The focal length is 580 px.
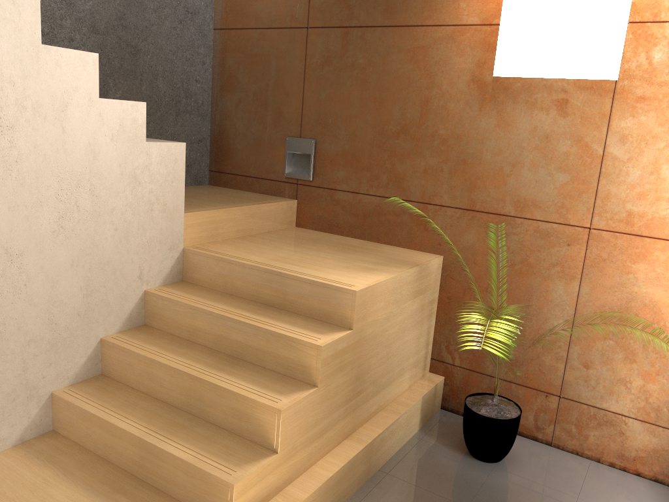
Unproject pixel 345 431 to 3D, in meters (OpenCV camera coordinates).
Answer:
(0.05, 0.82, 2.65)

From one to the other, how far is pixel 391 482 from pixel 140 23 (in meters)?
2.95

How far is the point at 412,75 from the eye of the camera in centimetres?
328

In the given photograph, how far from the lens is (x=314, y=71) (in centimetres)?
362

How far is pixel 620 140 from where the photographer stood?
2.77 meters

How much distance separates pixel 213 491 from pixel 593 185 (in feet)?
7.30

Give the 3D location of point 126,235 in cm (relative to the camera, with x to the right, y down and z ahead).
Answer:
(-97, -7, 270)

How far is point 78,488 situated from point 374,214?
2130mm

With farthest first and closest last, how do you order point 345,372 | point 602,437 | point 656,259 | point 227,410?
point 602,437 → point 656,259 → point 345,372 → point 227,410

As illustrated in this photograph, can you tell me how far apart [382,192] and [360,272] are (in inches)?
32.8

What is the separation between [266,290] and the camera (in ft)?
9.09

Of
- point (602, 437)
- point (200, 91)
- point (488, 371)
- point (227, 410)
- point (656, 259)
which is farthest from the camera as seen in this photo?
point (200, 91)

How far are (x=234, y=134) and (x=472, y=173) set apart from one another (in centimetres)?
173

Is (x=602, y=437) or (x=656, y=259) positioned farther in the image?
(x=602, y=437)

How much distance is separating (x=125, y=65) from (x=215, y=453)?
2.40m

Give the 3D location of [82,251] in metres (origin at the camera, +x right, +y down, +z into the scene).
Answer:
(-1.10, 0.00, 2.52)

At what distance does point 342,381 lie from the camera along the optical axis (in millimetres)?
2536

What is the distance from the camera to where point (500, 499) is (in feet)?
8.76

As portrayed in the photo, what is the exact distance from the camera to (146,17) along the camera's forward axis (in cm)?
352

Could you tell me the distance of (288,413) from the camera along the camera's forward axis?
7.24 ft

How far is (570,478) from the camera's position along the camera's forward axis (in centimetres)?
287

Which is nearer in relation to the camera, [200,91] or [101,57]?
[101,57]

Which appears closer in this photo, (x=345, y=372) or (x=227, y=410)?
(x=227, y=410)
